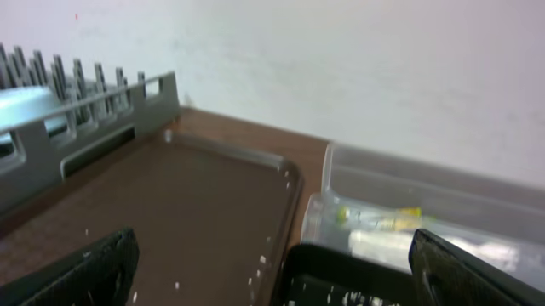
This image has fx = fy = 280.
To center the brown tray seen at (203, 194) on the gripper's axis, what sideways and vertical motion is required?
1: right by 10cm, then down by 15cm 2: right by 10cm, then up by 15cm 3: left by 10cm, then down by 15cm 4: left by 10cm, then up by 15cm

3

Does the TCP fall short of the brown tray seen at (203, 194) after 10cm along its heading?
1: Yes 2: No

1

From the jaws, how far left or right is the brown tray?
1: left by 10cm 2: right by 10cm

1

